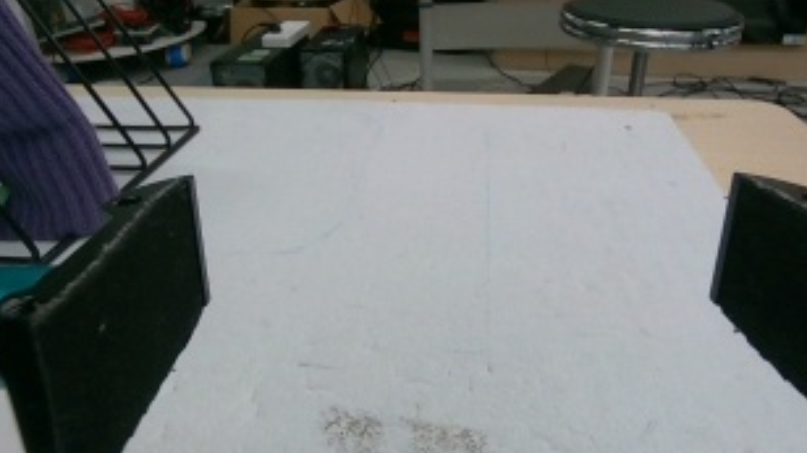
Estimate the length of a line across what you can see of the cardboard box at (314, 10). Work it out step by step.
True size ≈ 64.4 cm
Opposite edges: (232, 20), (367, 5)
Size in the image = √((367 − 232)² + (20 − 5)²) = 136 px
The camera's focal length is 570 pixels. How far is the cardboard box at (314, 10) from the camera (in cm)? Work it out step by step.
Depth = focal length × true size ÷ size in the image = 570 × 64.4 ÷ 136 = 269.9 cm
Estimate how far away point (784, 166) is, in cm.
36.2
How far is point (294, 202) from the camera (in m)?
0.301
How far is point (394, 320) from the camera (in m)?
0.219
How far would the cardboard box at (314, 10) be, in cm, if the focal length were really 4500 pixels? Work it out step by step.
Depth = focal length × true size ÷ size in the image = 4500 × 64.4 ÷ 136 = 2130.9 cm
